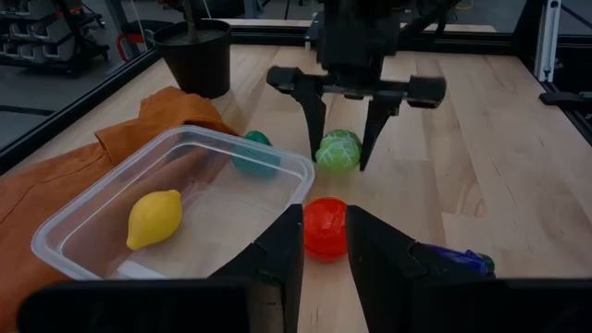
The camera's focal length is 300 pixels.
How far does the camera sit from pixel [556, 173]?
34.1 cm.
pixel [254, 250] vs the dark green vegetable @ [253, 154], which is further away
The dark green vegetable @ [253, 154].
how far away is the yellow lemon @ [154, 219] from the camera in this shot
26.5 cm.
Which of pixel [67, 95] and pixel [90, 43] is at the greater distance from the camera?
Pixel [90, 43].
